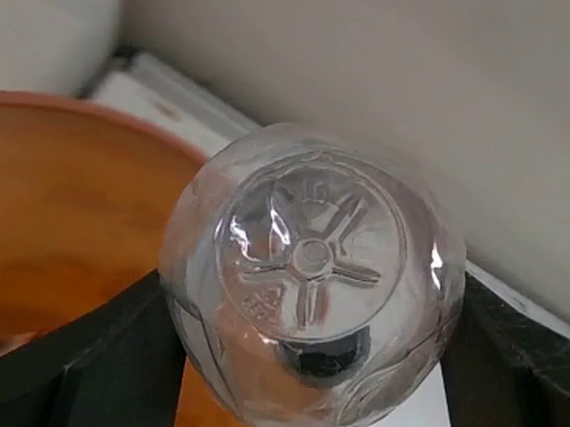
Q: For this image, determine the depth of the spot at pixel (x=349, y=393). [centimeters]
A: 11.7
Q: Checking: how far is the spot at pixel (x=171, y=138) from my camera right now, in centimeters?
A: 28.7
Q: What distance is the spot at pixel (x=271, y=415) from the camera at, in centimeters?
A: 12.1
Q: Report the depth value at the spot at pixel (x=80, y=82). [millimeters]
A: 583
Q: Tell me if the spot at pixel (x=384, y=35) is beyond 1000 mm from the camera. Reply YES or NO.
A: NO
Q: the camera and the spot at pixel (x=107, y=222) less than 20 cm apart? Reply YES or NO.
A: NO
